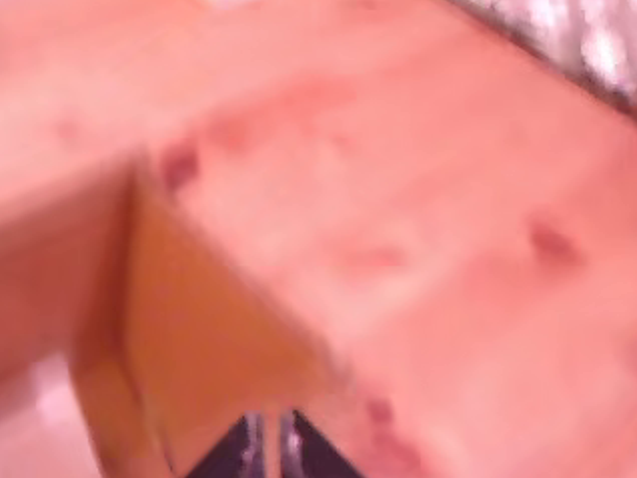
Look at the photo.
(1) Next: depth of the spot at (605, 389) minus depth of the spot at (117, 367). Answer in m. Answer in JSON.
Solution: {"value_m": 0.110}
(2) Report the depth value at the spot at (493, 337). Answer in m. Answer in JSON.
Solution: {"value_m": 0.502}
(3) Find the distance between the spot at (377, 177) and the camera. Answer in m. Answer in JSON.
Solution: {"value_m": 0.572}
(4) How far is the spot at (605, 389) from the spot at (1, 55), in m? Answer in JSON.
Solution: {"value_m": 0.419}
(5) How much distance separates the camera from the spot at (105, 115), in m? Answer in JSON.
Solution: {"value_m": 0.559}
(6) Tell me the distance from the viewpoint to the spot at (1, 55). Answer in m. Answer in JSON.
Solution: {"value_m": 0.578}
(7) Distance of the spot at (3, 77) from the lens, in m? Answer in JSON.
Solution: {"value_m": 0.563}
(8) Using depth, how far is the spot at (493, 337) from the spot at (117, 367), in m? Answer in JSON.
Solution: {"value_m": 0.217}
